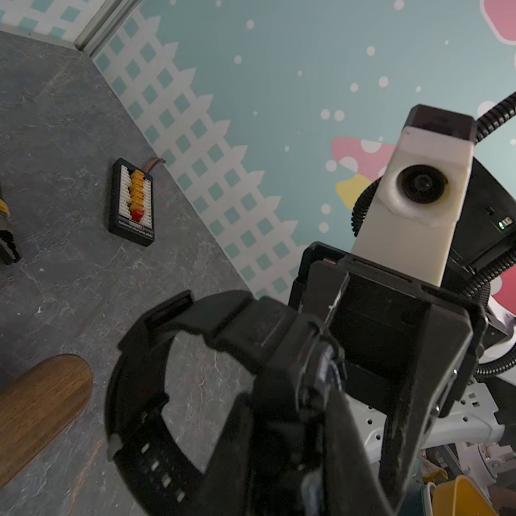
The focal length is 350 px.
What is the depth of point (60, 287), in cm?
40.6
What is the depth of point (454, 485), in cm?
67.4
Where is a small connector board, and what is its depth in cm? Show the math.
Pixel: (135, 201)
Edge pixels: (110, 202), (152, 202)
Apparent size = 152 - 110 = 42 px
Physical size ≈ 6.7 cm
Distance from the camera = focal length × physical size / apparent size = 350 × 6.7 / 42 = 55.8 cm
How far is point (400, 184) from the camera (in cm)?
16.3
